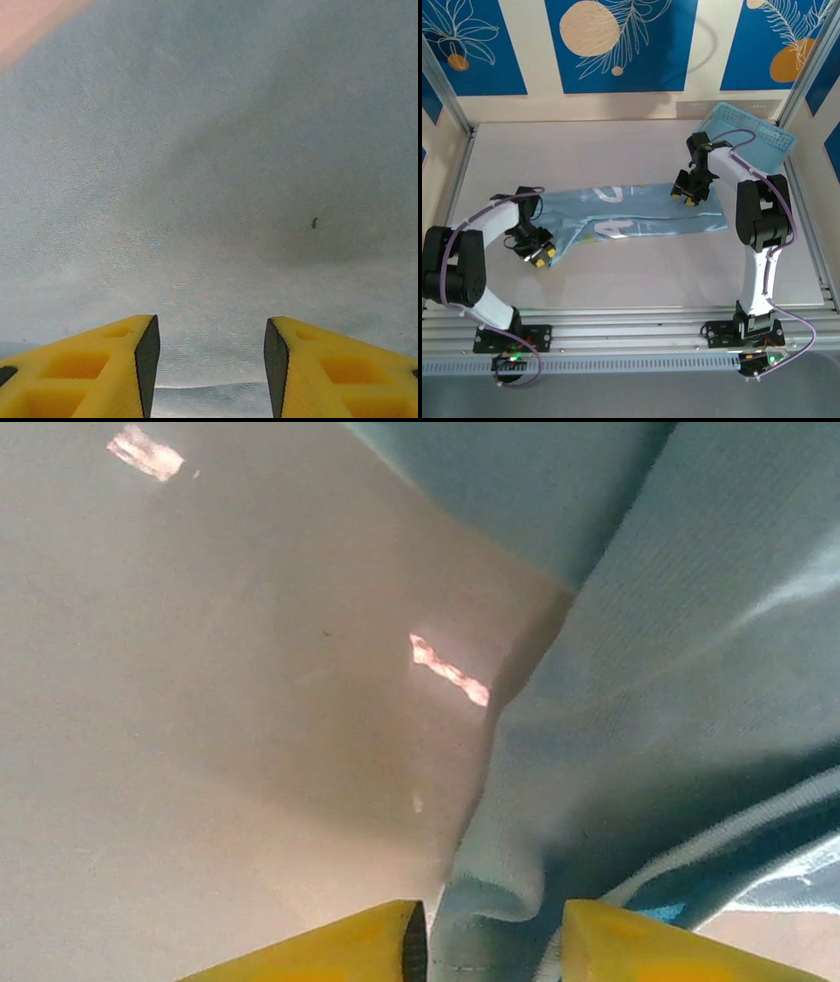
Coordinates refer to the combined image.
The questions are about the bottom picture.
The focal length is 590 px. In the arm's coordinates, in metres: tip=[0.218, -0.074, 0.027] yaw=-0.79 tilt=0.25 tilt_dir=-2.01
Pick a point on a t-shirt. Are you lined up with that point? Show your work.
T-shirt: pixel (723, 650)
Where the gripper would land: (486, 878)
Error right in the picture ≈ 0.032 m
Error up in the picture ≈ 0.043 m
Picture right, in the arm's axes = (cos(yaw), sin(yaw)) = (cos(-0.79), sin(-0.79)) = (0.704, -0.710)
Picture up, in the arm's axes = (-sin(yaw), cos(yaw)) = (0.710, 0.704)
Move = error right × picture right + error up × picture up = 0.032 × (0.704, -0.710) + 0.043 × (0.710, 0.704) = (0.053, 0.008) m
Goal = tip + move = (0.218, -0.074) + (0.053, 0.008) = (0.271, -0.066) m
Distance to move = √(0.053² + 0.008²) = 0.054 m
Lined up (within 0.02 m)? 0.054 ≥ 0.02, so no
